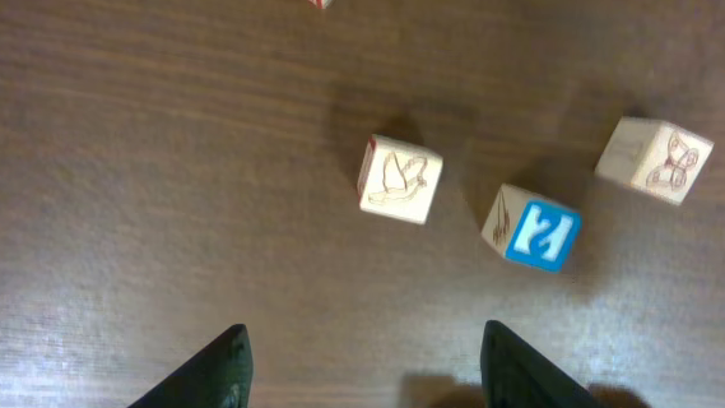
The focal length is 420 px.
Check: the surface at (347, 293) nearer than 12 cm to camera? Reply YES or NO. NO
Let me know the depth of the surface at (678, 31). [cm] approx. 20.1 cm
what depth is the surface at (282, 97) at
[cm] approx. 19.5 cm
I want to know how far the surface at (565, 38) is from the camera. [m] approx. 0.198 m
